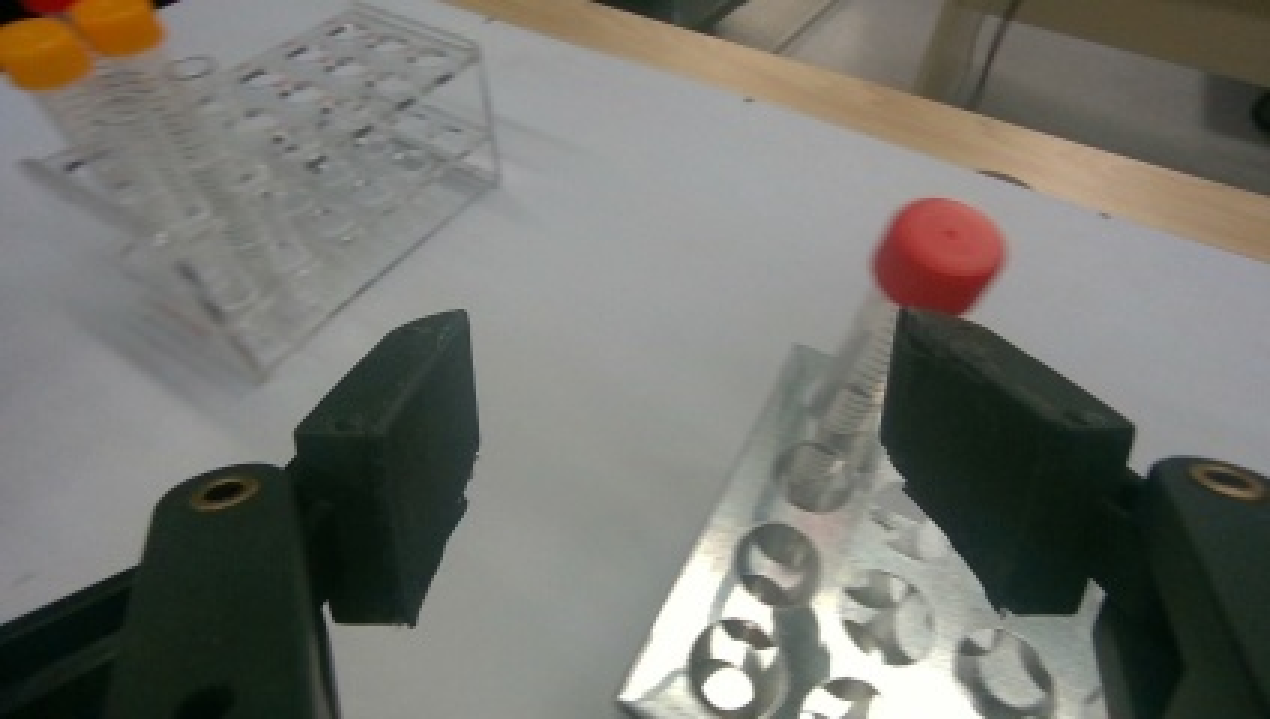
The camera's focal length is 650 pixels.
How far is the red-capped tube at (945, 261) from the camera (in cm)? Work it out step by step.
Real size ≈ 1.9 cm
Edge pixels: (891, 225), (983, 287)
Apparent size = √((983 - 891)² + (287 - 225)²) = 111 px
Depth = focal length · real size / apparent size = 650 · 1.9 / 111 = 11.1 cm
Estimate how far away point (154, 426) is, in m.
0.242
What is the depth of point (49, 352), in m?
0.263
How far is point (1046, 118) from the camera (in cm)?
166.6
